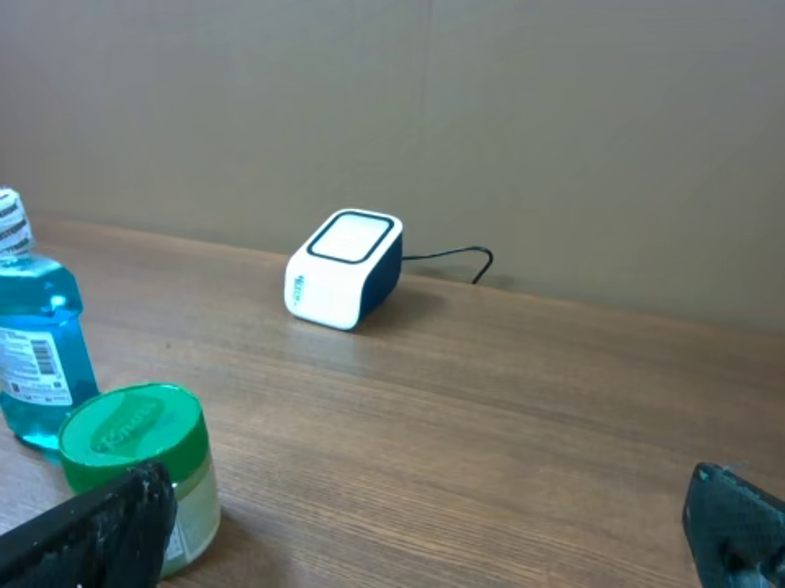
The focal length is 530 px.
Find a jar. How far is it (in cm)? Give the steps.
Position in the image: (138, 425)
Edge pixels: (91, 400), (217, 526)
Apparent size = sqrt((217 - 91)^2 + (526 - 400)^2) = 178 px
Actual size ≈ 9.6 cm
Distance from the camera = focal length * actual size / apparent size = 530 * 9.6 / 178 = 28.6 cm
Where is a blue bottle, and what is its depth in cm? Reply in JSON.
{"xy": [15, 286], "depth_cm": 30.4}
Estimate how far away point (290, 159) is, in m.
0.674
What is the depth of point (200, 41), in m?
0.644
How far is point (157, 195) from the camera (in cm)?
75.2
